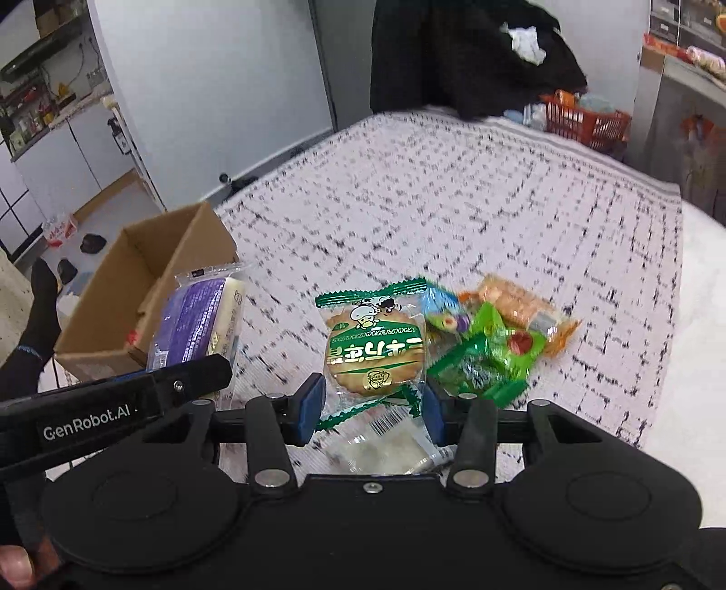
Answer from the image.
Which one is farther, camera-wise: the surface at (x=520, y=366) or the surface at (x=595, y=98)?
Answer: the surface at (x=595, y=98)
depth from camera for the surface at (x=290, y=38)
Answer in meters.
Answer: 1.182 meters
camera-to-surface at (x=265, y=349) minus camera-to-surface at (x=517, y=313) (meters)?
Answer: 0.058 meters
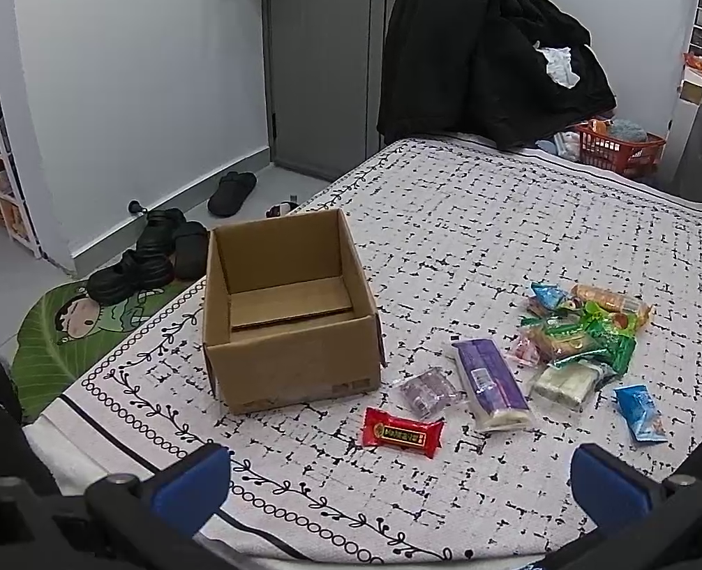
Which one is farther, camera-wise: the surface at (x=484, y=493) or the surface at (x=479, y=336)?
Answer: the surface at (x=479, y=336)
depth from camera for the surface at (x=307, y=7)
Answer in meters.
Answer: 1.613 meters
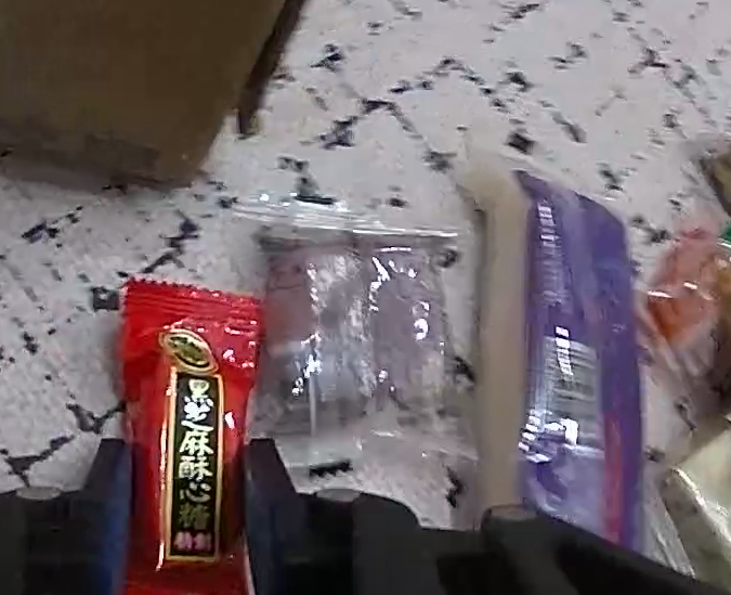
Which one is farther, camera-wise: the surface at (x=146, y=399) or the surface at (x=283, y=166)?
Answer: the surface at (x=283, y=166)
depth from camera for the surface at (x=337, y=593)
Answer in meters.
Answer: 0.103 meters
